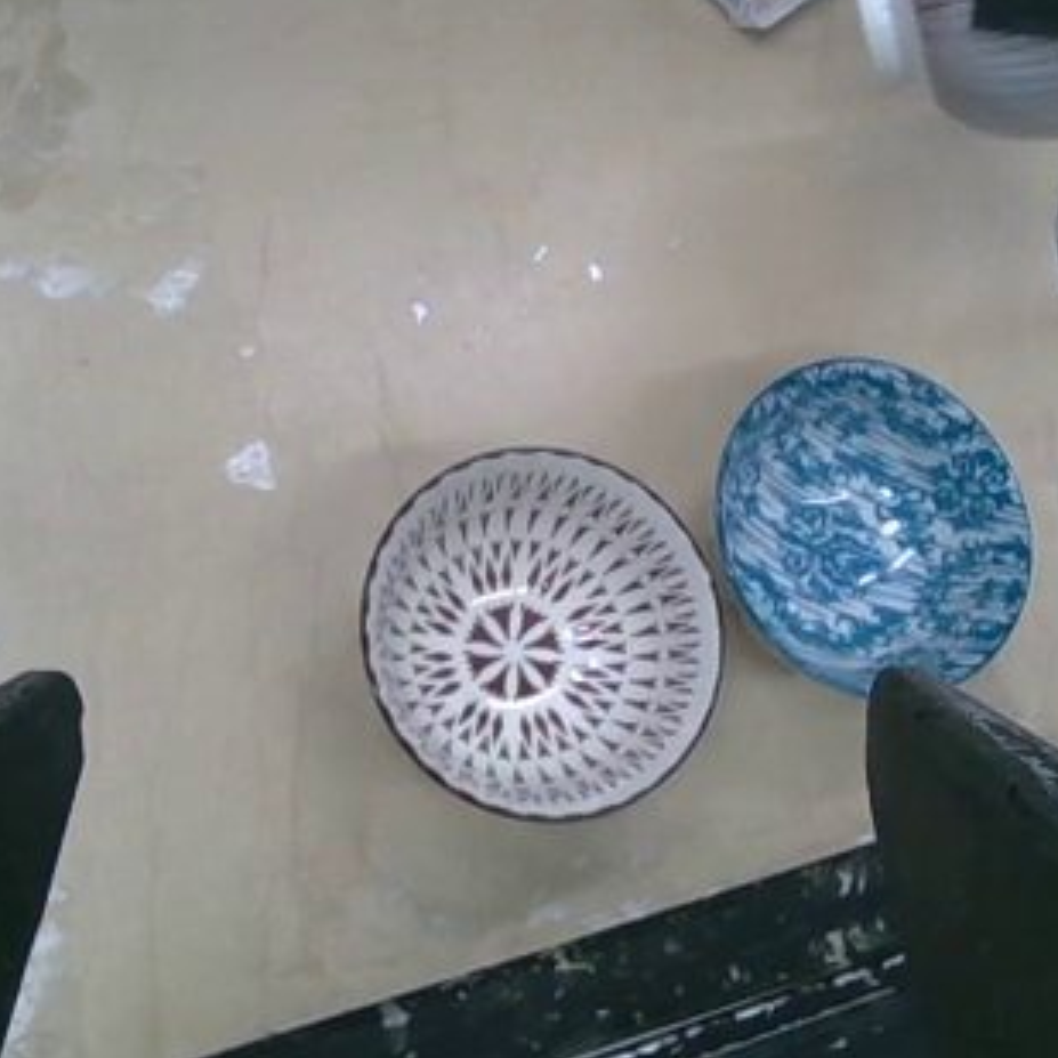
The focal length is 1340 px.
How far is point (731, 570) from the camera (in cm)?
44.2
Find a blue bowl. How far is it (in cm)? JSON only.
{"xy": [874, 515], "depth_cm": 49.9}
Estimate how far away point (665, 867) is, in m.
0.46
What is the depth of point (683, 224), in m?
0.53
